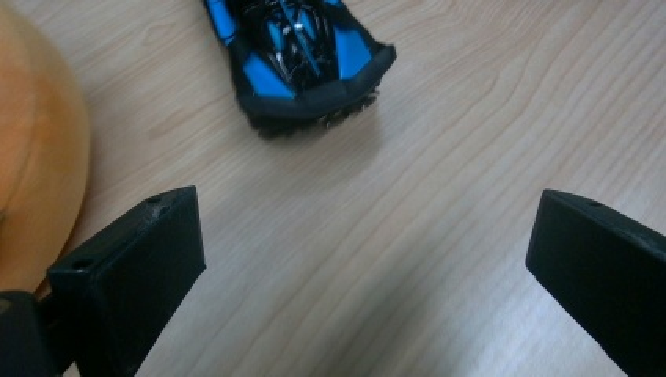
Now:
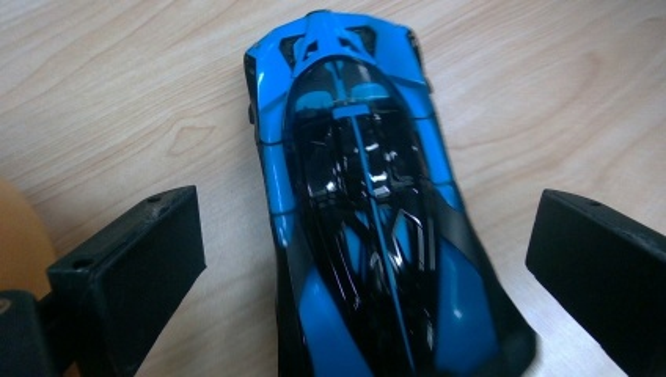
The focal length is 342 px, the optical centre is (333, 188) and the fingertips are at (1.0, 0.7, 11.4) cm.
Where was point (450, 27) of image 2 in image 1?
out of view
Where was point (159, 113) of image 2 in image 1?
[132, 22]
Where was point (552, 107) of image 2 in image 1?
out of view
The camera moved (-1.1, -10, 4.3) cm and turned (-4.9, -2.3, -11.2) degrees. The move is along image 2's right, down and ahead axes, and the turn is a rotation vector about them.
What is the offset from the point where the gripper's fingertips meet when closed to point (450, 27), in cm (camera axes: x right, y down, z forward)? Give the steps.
Same point in image 1: out of view, so can't triangulate
Depth by eye ≈ 16.2 cm
Right of the camera = (x - centre x) × depth / focal length = (450 - 333) × 16.2 / 342 = 5.5 cm
Down from the camera = (y - centre y) × depth / focal length = (27 - 188) × 16.2 / 342 = -7.6 cm
Offset = (right, down, depth) - fingertips = (5.5, -7.6, 16.2) - (1.0, 0.7, 11.4) = (4.5, -8.3, 4.8) cm
Between the fingers? no
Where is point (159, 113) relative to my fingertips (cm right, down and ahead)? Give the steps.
Same point in image 1: (132, 22)
Lens distortion: small
With the camera's turn undone = (132, 22) rotated by (4.9, 2.3, 11.2) degrees = (180, -48)
Disparity in y = -48 - 113 = -161 px
Pixels from centre = -48 - 188 = -236 px
Depth = (focal length × move down - pixels from centre × move ahead) / disparity = (342 × (-10) - (-236) × 4.3) / (-161) = (-3420 - (-1014.8)) / (-161) = -2405.2 / (-161) = 14.9 cm
Right of the camera = (x - centre x) × depth / focal length = (159 - 333) × 14.9 / 342 = -7.6 cm
Down from the camera = (y - centre y) × depth / focal length = (113 - 188) × 14.9 / 342 = -3.3 cm
Offset = (right, down, depth) - fingertips = (-7.6, -3.3, 14.9) - (1.0, 0.7, 11.4) = (-8.6, -4.0, 3.5) cm
Between the fingers? no
